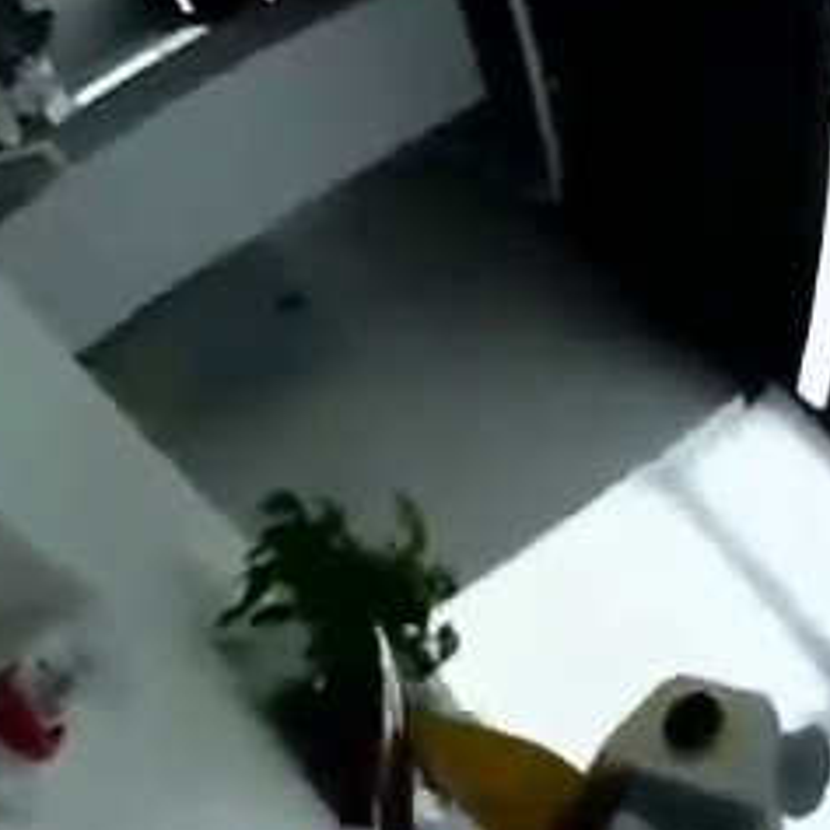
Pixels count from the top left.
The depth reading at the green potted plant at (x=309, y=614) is 103.5 centimetres.
